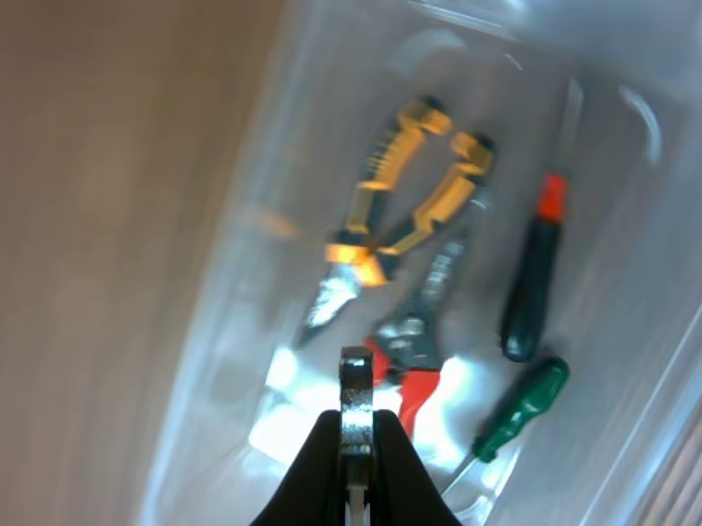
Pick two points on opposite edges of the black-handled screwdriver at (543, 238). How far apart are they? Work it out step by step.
True size ≈ 15.0 cm
Endpoints: (513, 360), (581, 90)
Apparent size = √((581 − 513)² + (360 − 90)²) = 278 px
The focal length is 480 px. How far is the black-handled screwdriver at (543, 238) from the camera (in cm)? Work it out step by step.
Distance = focal length × true size / apparent size = 480 × 15.0 / 278 = 25.9 cm
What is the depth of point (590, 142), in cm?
25.1
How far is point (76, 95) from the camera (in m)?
0.319
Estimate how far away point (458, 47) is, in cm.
26.0
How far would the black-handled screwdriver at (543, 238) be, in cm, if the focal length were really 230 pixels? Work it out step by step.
Distance = focal length × true size / apparent size = 230 × 15.0 / 278 = 12.4 cm
